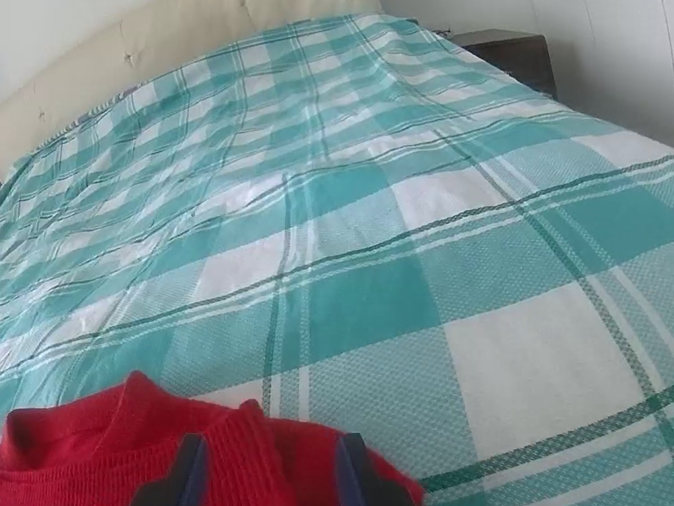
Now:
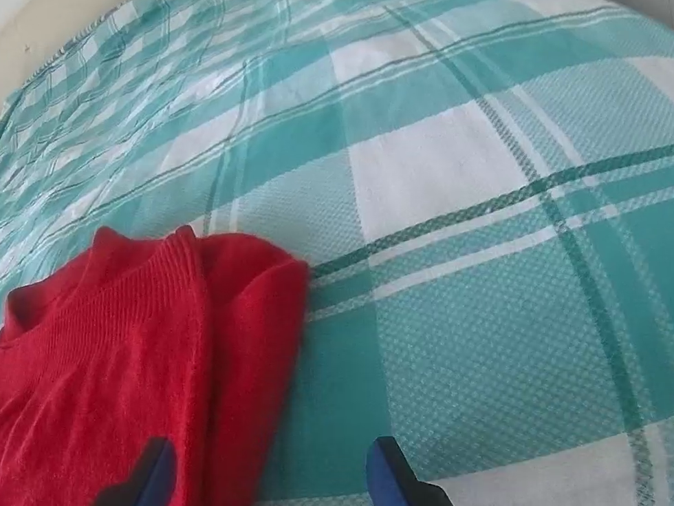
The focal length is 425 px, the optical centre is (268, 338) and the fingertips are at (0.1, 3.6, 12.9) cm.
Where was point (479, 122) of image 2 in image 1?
[587, 313]
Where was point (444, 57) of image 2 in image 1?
[527, 213]
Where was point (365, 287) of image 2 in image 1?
out of view
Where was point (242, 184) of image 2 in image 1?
[310, 348]
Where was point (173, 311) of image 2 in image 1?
out of view
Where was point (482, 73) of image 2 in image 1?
[576, 243]
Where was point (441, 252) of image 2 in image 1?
[564, 479]
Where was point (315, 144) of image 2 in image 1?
[400, 314]
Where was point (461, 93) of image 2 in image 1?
[560, 270]
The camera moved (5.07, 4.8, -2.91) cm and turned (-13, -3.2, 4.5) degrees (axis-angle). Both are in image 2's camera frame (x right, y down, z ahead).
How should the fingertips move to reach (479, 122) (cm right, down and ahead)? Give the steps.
In image 1: (587, 313)
Lens distortion: too large to triangulate
Depth ~ 16.9 cm
Right of the camera ~ 10.2 cm
Down from the camera ~ -10.5 cm
From the fingertips = (right, down, depth) - fingertips = (10.2, -10.5, 16.9) - (0.1, 3.6, 12.9) = (10.1, -14.1, 4.0) cm
Between the fingers? no
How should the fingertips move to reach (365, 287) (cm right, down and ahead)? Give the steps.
In image 1: out of view, so can't triangulate
Depth ~ 16.6 cm
Right of the camera ~ 3.9 cm
Down from the camera ~ -2.1 cm
From the fingertips = (right, down, depth) - fingertips = (3.9, -2.1, 16.6) - (0.1, 3.6, 12.9) = (3.8, -5.7, 3.7) cm
Between the fingers? no
